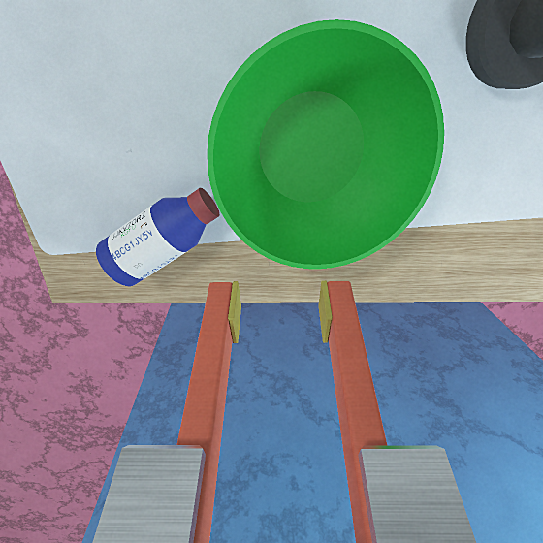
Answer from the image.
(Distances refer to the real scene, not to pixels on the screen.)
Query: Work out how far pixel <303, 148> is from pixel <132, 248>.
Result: 175 mm.
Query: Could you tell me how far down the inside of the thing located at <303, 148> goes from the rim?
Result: 65 mm.
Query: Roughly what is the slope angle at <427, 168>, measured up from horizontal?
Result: 80 degrees.
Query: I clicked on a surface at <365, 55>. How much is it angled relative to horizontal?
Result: 66 degrees.
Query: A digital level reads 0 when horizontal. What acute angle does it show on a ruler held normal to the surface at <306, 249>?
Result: 20 degrees.
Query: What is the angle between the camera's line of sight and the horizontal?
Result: 60 degrees.
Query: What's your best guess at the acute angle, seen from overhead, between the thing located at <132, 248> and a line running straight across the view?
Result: 32 degrees.
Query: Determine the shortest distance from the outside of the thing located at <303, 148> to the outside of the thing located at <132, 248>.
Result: 22 mm.
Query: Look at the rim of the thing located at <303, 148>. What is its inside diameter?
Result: 163 mm.
